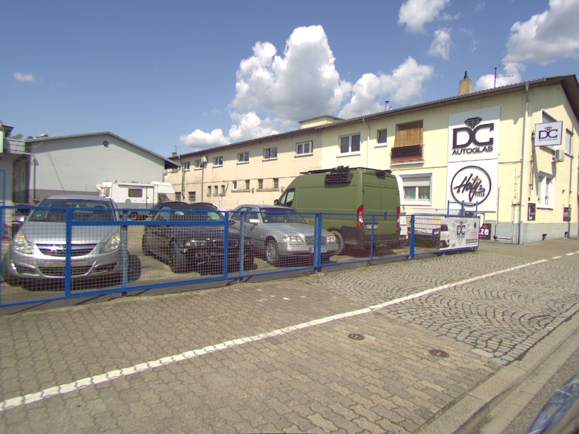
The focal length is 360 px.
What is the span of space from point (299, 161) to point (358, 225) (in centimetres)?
1879

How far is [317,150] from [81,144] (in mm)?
19899

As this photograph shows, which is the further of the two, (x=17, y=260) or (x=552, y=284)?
(x=552, y=284)

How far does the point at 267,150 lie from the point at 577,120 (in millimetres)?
22818

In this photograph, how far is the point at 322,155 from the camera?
26635mm

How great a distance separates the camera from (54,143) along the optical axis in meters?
28.5

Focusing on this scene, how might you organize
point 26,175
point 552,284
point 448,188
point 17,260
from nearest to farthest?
point 17,260
point 552,284
point 448,188
point 26,175

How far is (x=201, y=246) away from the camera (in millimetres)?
6599

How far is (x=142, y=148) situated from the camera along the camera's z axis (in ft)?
108

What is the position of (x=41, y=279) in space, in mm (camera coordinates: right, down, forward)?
(-3561, 854, 5060)

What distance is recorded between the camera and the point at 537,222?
1768cm

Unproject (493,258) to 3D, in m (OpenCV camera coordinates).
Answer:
(6.26, 1.23, 11.24)

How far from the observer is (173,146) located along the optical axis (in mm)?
57118

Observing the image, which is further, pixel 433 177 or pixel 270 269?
pixel 433 177

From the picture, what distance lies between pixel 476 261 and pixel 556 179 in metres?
13.8

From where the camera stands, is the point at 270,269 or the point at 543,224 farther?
the point at 543,224

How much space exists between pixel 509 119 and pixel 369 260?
42.9 ft

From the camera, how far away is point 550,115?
62.4 feet

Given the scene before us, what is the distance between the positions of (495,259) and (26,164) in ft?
118

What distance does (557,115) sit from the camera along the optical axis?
759 inches

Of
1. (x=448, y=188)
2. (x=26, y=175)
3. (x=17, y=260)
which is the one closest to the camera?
(x=17, y=260)

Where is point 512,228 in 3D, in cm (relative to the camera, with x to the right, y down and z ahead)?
(1066, 51, 1746)

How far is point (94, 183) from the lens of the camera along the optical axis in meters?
30.6
